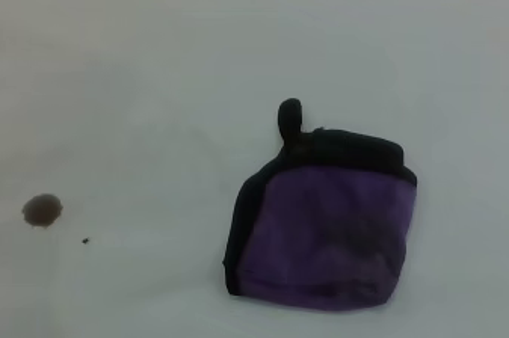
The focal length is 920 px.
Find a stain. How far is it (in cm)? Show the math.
Position in the image: (44, 208)
Edges: (29, 223), (55, 197)
Size in pixels = sqrt((55 - 29)^2 + (223 - 197)^2) = 37 px
Real size: about 2.5 cm
Depth = focal length * real size / size in pixels = 920 * 2.5 / 37 = 62.2 cm
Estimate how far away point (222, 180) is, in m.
0.60
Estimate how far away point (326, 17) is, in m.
0.67
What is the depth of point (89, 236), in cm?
58.0
